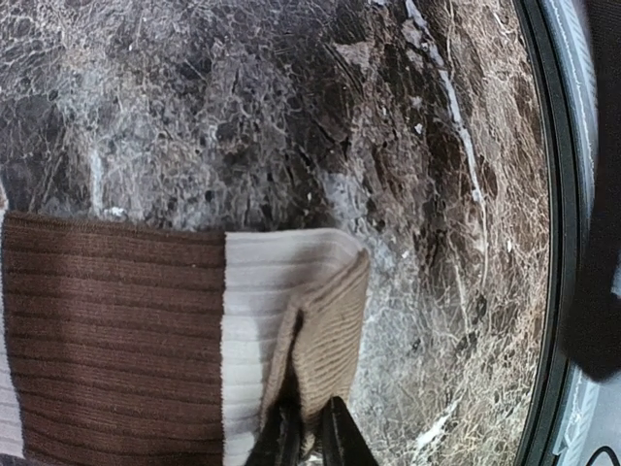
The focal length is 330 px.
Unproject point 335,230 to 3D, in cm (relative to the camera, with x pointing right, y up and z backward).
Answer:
(1.0, 0.1, -10.3)

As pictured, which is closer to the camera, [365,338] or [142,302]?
[142,302]

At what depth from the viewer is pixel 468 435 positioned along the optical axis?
0.13 m

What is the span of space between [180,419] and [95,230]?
0.06 m

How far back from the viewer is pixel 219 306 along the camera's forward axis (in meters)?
0.09

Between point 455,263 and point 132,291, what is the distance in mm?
113

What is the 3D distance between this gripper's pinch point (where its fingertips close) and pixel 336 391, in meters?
0.01

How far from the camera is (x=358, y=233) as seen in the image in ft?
0.35

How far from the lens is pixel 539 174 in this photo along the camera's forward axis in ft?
0.48

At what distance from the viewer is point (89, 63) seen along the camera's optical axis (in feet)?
0.26

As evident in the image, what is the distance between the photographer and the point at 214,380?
0.272 feet

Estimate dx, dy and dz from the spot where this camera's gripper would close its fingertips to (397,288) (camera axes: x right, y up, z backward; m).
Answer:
(0.030, 0.035, -0.019)

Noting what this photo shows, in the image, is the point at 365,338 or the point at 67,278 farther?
the point at 365,338

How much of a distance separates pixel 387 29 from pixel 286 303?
0.11 m

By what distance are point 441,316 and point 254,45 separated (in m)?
0.12

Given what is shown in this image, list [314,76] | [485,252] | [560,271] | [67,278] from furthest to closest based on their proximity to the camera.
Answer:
1. [560,271]
2. [485,252]
3. [314,76]
4. [67,278]

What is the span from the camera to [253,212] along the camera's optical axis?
9.5cm

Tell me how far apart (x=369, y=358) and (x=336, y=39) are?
0.372ft

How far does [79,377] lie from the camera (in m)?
0.07

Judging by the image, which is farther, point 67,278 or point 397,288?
point 397,288

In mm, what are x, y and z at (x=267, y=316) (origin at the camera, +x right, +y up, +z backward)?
(-10, -23, -90)

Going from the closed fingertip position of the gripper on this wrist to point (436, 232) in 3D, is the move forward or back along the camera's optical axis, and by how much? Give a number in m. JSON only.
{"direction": "forward", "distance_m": 0.025}

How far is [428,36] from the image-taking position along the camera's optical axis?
0.400 ft

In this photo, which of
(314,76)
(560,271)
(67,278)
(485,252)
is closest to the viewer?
(67,278)

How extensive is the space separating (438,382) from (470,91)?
0.414ft

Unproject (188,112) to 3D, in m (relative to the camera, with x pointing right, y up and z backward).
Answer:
(-0.033, 0.036, -0.089)

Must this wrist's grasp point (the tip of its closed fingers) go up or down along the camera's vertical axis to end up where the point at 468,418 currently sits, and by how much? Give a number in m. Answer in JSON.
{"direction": "down", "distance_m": 0.032}
